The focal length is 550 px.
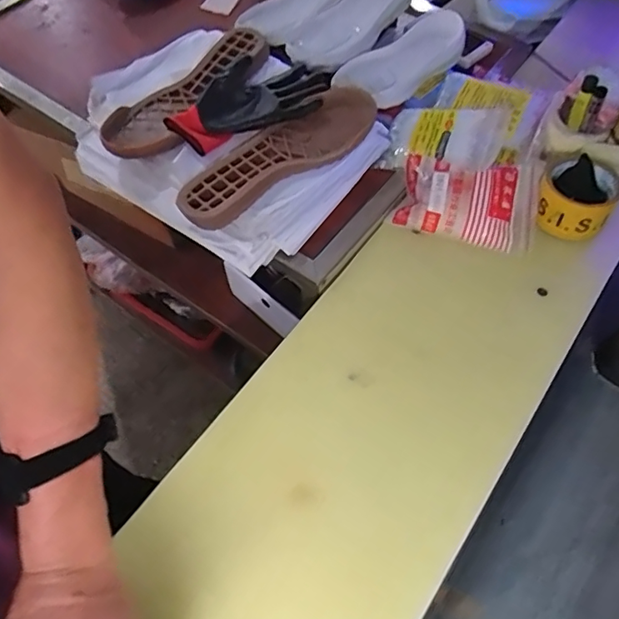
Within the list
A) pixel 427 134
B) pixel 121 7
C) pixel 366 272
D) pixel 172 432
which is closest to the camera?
pixel 366 272

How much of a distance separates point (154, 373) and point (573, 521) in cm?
98.8

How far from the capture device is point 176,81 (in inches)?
29.85

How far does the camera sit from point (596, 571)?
0.540m

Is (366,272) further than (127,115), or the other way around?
(127,115)

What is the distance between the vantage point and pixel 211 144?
676 mm

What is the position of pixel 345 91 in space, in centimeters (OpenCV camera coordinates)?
(4.6, -28.0, 70.1)

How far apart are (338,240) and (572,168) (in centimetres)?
31.2

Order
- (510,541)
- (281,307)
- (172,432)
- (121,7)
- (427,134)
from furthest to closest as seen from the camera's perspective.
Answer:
(172,432) > (121,7) > (281,307) > (427,134) > (510,541)

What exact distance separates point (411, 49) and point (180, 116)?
376mm

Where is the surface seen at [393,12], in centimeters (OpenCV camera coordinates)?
(13.0, -45.8, 84.0)

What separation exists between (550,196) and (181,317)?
812 mm

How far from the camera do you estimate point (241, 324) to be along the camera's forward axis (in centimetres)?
96.1

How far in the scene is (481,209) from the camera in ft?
2.157

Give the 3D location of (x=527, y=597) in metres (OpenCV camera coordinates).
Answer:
(0.212, 0.280, 0.533)

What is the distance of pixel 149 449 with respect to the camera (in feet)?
4.204

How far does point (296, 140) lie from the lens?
0.677 meters

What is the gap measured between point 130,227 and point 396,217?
1.885ft

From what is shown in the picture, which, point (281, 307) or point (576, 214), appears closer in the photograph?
point (576, 214)

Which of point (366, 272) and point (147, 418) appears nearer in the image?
point (366, 272)

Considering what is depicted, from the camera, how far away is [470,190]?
0.646 meters

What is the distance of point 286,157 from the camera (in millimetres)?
663

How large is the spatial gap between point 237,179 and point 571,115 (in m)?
0.447
